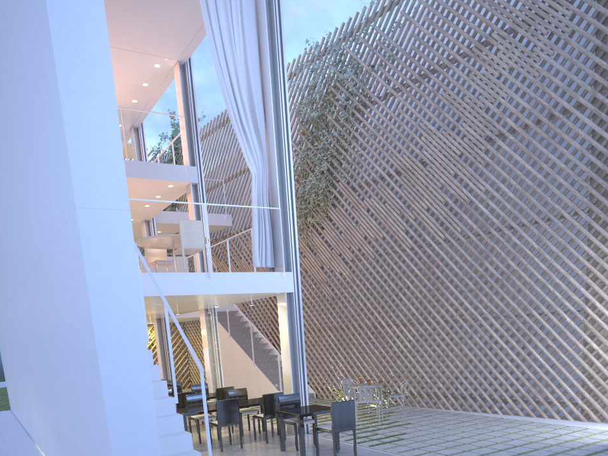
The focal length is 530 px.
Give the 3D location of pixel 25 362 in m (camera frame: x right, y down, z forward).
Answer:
(-2.47, 1.12, 4.65)

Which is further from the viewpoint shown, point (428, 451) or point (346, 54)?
point (346, 54)

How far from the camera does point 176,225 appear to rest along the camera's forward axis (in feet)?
27.8

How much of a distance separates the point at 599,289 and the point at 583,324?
0.31m

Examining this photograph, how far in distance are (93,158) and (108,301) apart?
19.4 inches

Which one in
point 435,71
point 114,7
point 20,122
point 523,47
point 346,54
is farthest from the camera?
point 346,54

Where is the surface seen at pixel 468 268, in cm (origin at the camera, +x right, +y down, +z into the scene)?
(156, 37, 536)

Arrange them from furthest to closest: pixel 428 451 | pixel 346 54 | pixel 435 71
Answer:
pixel 346 54 → pixel 435 71 → pixel 428 451

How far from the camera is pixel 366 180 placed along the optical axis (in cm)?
663

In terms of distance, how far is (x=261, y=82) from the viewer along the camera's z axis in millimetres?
5025

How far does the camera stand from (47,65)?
2.28m

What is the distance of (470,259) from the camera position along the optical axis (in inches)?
211

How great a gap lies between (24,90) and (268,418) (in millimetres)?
2637

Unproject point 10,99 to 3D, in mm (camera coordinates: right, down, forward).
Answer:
(-1561, -629, 3307)

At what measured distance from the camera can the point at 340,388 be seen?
21.1 ft

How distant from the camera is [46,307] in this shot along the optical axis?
3.04m

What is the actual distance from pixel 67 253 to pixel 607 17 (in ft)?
14.2

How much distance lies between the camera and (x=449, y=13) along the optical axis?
598 cm

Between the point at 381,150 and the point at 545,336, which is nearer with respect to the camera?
the point at 545,336

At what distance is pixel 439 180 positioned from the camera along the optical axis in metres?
5.75

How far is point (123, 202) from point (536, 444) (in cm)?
308

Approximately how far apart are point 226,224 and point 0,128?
16.2 feet

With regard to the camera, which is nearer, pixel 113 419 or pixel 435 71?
pixel 113 419
